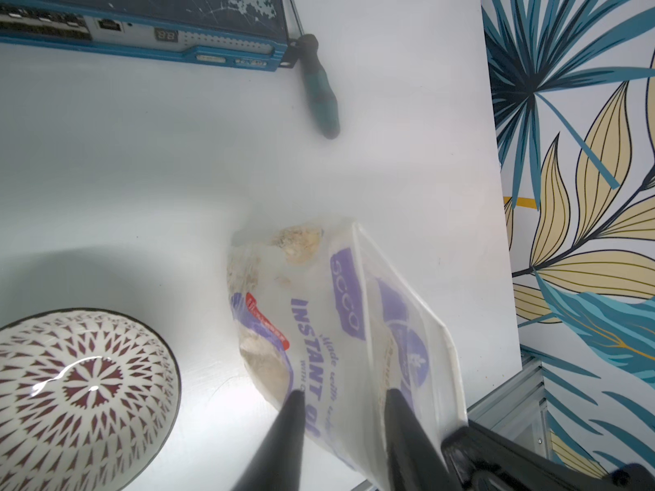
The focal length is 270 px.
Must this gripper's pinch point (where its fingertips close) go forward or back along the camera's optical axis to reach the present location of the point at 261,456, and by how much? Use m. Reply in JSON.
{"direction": "back", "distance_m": 0.029}

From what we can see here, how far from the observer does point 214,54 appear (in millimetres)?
255

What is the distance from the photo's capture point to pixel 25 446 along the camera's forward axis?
0.187 metres

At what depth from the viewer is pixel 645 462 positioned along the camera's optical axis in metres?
0.395

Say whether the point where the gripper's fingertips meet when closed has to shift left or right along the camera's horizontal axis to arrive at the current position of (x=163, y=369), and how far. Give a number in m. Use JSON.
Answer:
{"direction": "left", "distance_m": 0.127}

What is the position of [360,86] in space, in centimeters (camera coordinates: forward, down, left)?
(34.6, -19.0, -4.4)

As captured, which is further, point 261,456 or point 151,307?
point 151,307

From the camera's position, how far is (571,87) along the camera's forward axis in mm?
408

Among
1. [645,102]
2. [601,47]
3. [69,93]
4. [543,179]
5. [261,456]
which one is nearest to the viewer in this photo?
[261,456]

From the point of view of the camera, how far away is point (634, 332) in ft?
1.254

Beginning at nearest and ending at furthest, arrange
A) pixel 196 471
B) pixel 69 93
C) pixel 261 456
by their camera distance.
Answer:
1. pixel 261 456
2. pixel 69 93
3. pixel 196 471

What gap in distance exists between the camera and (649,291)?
362 millimetres

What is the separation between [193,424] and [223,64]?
312 millimetres

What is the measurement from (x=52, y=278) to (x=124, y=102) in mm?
141

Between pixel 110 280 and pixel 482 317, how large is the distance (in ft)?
1.595

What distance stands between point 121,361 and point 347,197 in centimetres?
25.4

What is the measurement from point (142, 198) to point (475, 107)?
493 millimetres

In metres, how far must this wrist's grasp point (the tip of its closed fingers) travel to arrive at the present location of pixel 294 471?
0.026

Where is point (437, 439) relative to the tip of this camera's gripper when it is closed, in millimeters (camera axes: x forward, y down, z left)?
(20, 28, -42)

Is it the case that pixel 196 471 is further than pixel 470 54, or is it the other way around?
pixel 470 54

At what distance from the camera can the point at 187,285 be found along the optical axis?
0.829ft

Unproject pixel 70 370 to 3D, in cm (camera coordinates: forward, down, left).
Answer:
(20.7, 8.3, 18.2)

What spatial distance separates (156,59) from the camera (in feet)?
0.815

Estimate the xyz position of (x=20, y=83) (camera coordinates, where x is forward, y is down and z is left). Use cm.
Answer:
(21.1, -11.0, 22.0)

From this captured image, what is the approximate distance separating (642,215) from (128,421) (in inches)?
24.71

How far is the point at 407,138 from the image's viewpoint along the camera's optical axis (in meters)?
0.378

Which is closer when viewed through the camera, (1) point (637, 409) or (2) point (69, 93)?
(2) point (69, 93)
